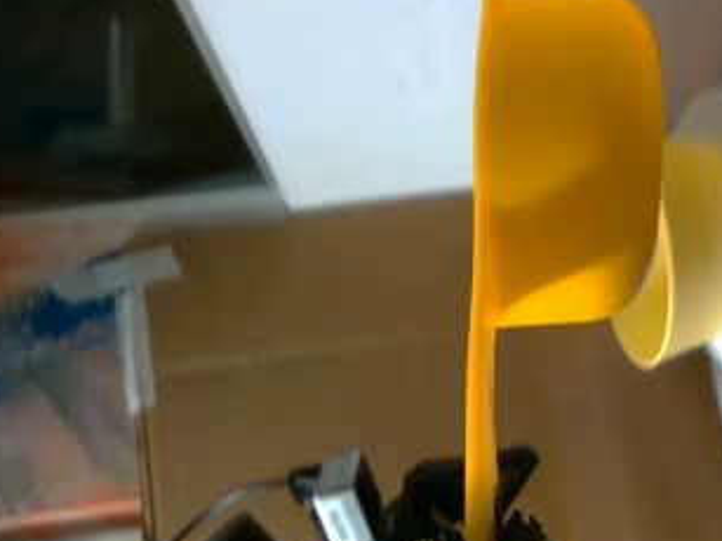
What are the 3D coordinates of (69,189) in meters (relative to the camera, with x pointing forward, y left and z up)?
(1.278, 0.451, 0.125)

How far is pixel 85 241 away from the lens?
4.110ft

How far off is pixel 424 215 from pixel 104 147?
0.517 metres

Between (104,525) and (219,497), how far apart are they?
0.548 ft

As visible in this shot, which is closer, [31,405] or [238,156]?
[31,405]

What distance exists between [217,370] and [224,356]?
2.3 cm

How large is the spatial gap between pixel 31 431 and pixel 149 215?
0.366 metres

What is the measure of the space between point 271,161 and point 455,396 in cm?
43.3

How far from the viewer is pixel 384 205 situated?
1.238 metres

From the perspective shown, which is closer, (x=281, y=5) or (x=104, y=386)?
(x=281, y=5)

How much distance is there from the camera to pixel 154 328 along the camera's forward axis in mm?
1207

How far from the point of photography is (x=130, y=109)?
1.303 metres

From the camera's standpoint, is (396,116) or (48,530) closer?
(396,116)

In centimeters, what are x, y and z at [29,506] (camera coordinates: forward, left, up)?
(115.0, 47.3, -34.3)

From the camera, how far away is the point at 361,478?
0.421 m

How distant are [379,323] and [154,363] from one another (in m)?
0.343

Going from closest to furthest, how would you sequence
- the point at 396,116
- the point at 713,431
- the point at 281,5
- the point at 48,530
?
1. the point at 713,431
2. the point at 281,5
3. the point at 396,116
4. the point at 48,530

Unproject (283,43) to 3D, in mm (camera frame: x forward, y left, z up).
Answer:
(810, 75, 230)

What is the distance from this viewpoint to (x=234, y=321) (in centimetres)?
120.1

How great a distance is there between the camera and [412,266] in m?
1.206

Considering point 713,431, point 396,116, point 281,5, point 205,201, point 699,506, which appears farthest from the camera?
point 205,201

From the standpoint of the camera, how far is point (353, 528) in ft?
1.365

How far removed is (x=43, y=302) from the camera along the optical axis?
122.9cm
